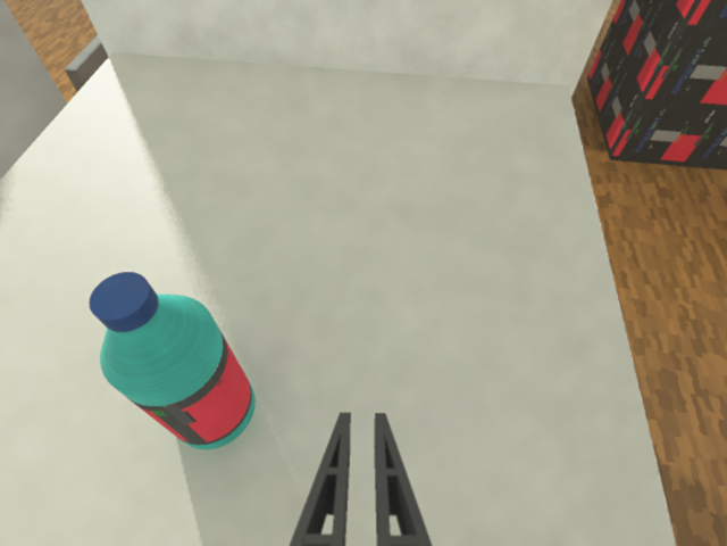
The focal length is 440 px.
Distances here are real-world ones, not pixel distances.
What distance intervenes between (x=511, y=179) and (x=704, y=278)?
55.71 inches

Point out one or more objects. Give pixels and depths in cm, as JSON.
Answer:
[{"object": "bottle", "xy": [172, 361], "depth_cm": 25.0}]

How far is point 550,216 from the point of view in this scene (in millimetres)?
498

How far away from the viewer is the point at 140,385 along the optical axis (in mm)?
249

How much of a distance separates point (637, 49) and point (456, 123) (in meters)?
1.631

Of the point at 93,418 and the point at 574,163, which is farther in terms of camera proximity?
the point at 574,163

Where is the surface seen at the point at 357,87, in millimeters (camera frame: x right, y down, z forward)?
(-9, -274, 648)

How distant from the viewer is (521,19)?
0.585 m

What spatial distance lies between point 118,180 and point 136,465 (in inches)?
13.61

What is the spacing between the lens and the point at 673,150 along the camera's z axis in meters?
1.795

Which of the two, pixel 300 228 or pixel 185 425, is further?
pixel 300 228

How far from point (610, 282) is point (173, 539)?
1.469 ft

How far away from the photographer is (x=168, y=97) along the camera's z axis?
0.634 metres

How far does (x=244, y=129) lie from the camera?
591mm

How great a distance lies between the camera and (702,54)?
1.484 meters

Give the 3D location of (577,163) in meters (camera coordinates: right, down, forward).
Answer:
(0.268, -0.137, 0.550)

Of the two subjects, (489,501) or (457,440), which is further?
(457,440)

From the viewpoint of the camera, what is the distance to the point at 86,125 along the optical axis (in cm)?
59.6
